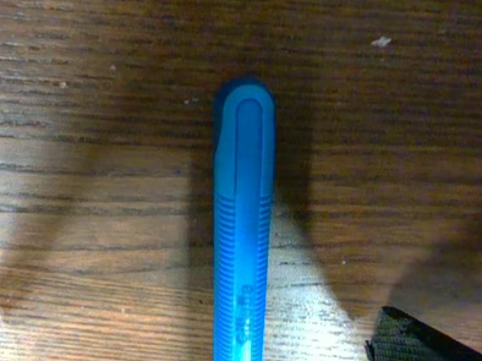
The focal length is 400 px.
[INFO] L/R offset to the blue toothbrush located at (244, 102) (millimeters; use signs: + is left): -12
